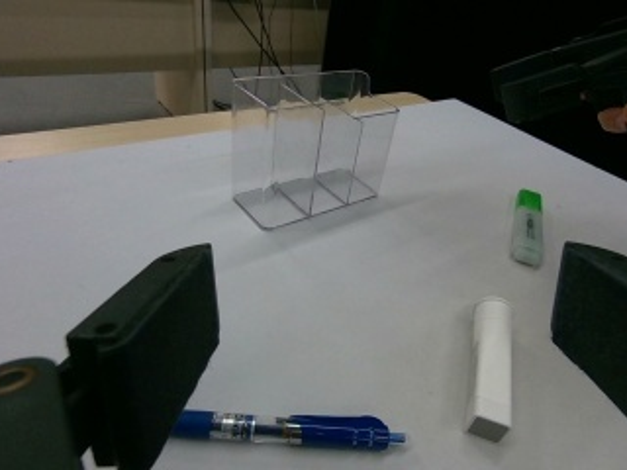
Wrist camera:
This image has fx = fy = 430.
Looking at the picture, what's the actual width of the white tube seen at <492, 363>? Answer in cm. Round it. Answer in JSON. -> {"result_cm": 2}
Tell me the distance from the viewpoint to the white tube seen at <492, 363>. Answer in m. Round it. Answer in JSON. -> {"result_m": 0.24}
